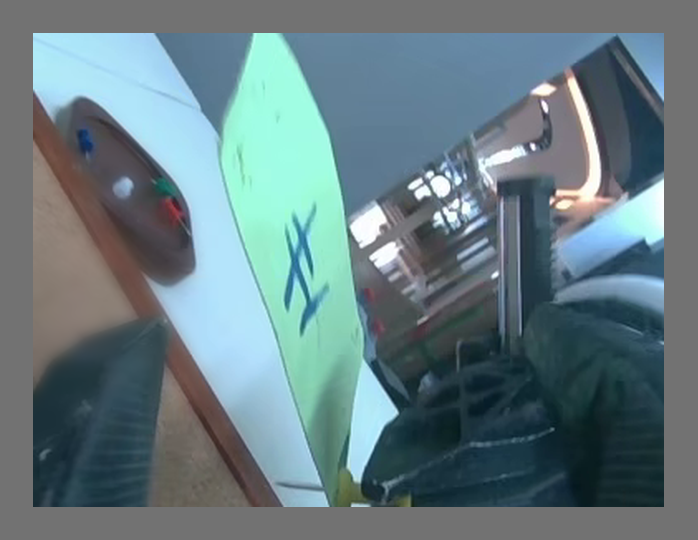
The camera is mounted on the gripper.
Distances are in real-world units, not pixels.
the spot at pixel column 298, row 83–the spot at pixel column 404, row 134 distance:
74.7 centimetres.
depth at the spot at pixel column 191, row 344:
30.2 centimetres.
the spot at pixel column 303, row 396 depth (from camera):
10.5 centimetres.
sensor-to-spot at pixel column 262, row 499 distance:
24.7 centimetres.
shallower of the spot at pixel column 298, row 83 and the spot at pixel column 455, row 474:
The spot at pixel column 455, row 474.
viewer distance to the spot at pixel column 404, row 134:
86.7 centimetres.
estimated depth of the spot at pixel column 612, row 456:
8.2 centimetres.
